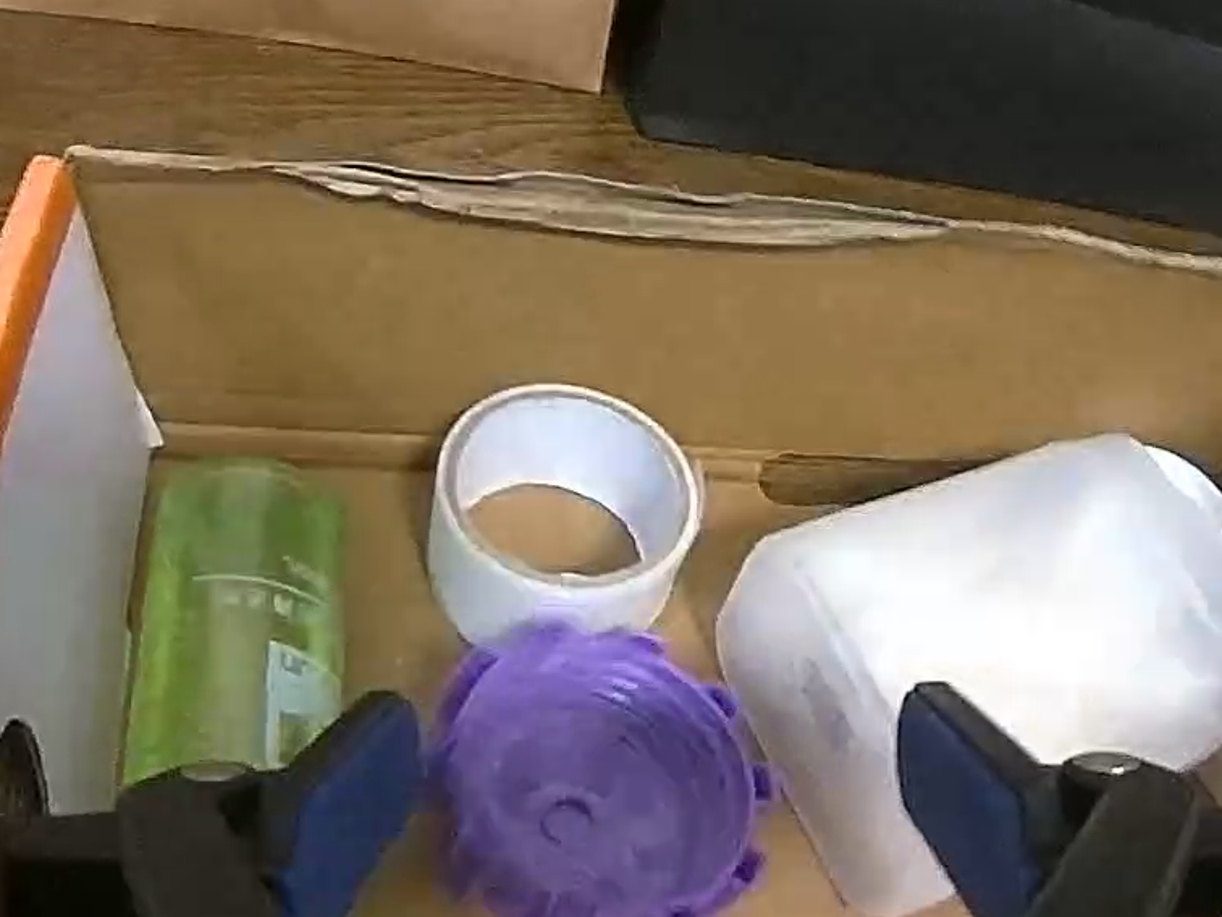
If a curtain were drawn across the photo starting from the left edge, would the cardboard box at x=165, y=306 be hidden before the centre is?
Yes

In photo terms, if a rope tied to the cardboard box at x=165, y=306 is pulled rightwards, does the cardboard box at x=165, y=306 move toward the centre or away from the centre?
Toward the centre

